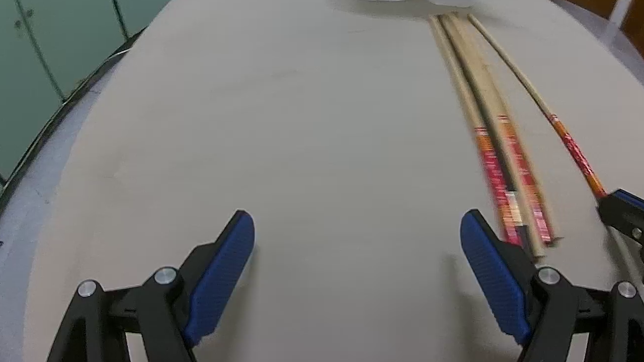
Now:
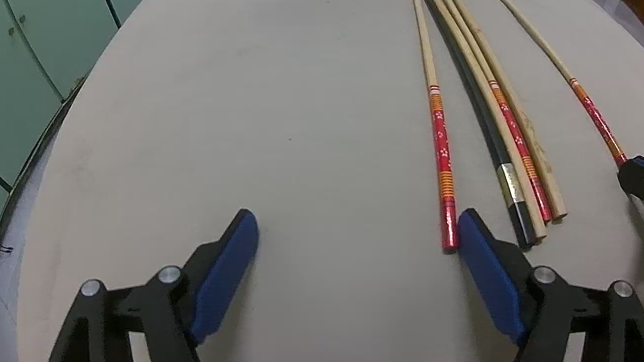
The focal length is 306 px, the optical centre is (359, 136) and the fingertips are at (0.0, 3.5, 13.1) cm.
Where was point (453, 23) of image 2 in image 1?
[468, 58]
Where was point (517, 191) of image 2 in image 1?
[520, 216]
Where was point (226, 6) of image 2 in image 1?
[254, 26]
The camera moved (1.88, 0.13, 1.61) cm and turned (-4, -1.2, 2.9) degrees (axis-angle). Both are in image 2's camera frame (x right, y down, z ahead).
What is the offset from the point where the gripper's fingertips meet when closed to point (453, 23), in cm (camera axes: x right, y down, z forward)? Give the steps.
In image 1: (468, 58)
Lens distortion: small
Corrected for the turn = (468, 58) rotated by (4, 1.2, -2.9) degrees = (473, 28)
Parallax in x = 473 - 453 = 20 px
Pixels from centre = 473 - 359 = 114 px
Depth = (focal length * move right - pixels from centre * move ahead) / parallax = (306 * 1.88 - 114 * 1.61) / 20 = (575.28 - 183.54) / 20 = 391.74 / 20 = 19.6 cm
Right of the camera: about 6.6 cm
Down from the camera: about -7.9 cm
Offset = (right, down, depth) - fingertips = (6.6, -7.9, 19.6) - (0.0, 3.5, 13.1) = (6.6, -11.4, 6.5) cm
Between the fingers? no
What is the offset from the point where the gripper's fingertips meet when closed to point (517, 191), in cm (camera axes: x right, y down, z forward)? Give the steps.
In image 1: (520, 216)
Lens distortion: too large to triangulate
Estimated depth: about 12.6 cm
Right of the camera: about 7.3 cm
Down from the camera: about 2.6 cm
Offset = (right, down, depth) - fingertips = (7.3, 2.6, 12.6) - (0.0, 3.5, 13.1) = (7.3, -0.9, -0.5) cm
Between the fingers? no
